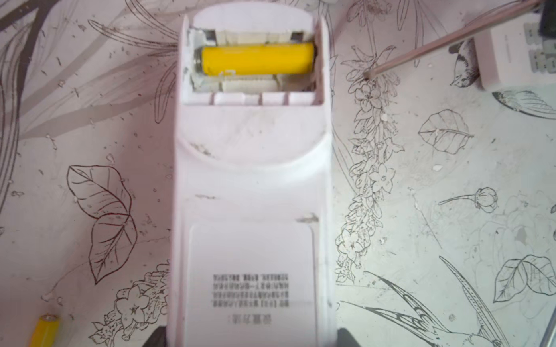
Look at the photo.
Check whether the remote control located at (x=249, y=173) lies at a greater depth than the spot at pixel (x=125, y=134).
No
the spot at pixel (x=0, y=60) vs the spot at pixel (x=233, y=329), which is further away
The spot at pixel (x=0, y=60)
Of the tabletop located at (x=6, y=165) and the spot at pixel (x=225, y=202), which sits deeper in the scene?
The tabletop located at (x=6, y=165)
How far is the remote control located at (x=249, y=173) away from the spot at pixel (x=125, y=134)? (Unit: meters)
Roughly 0.112 meters
